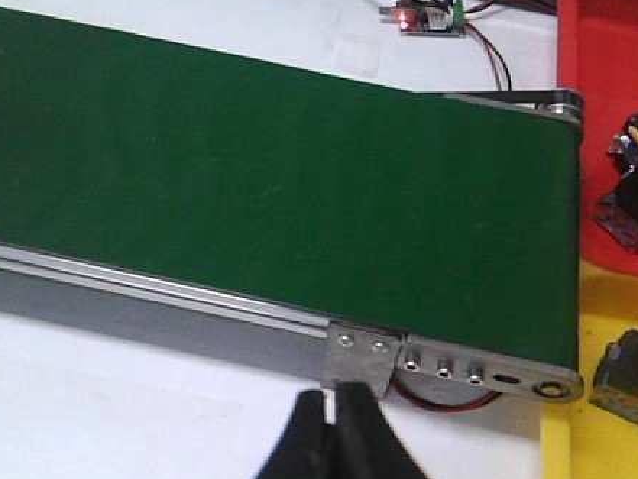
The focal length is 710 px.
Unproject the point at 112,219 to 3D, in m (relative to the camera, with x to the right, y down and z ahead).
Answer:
(-0.096, -0.009, 0.332)

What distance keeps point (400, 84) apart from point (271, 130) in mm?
160

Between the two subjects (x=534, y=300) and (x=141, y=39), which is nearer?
(x=534, y=300)

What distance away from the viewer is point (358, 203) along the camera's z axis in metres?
0.348

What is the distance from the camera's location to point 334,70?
0.500 m

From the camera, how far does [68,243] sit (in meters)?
0.323

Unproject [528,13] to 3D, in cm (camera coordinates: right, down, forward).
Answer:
(16.0, -17.2, 54.8)

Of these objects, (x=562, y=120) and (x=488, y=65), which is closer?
(x=562, y=120)

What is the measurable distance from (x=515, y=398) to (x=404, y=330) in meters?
0.099

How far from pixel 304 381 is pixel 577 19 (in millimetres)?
313

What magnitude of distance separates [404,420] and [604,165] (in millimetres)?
220

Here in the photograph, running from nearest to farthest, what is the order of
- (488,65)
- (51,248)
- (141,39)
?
(51,248), (141,39), (488,65)

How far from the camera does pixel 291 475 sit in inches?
3.31

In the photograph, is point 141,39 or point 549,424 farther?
point 141,39

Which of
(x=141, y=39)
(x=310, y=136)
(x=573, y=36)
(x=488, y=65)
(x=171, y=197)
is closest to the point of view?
(x=171, y=197)

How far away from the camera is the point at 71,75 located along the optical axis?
381 mm

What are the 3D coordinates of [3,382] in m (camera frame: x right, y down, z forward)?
(-0.157, 0.071, 0.358)

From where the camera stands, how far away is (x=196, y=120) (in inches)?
14.55

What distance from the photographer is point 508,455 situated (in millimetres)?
354

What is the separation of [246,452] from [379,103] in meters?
0.193

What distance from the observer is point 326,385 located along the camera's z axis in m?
0.364

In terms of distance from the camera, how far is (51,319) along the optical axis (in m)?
0.380

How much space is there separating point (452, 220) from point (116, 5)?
0.319 meters
